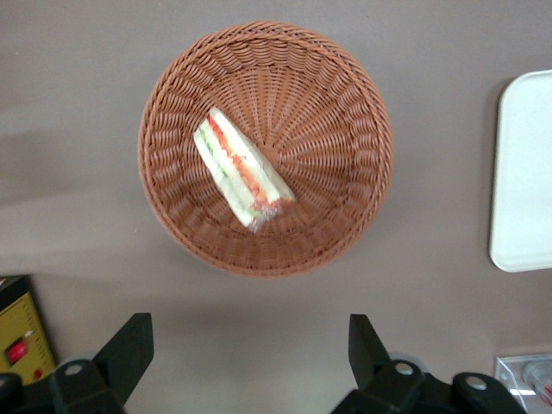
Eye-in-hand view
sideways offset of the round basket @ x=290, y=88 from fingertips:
right: 0.028 m
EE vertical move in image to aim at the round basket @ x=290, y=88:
up
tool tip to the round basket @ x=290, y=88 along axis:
0.262 m
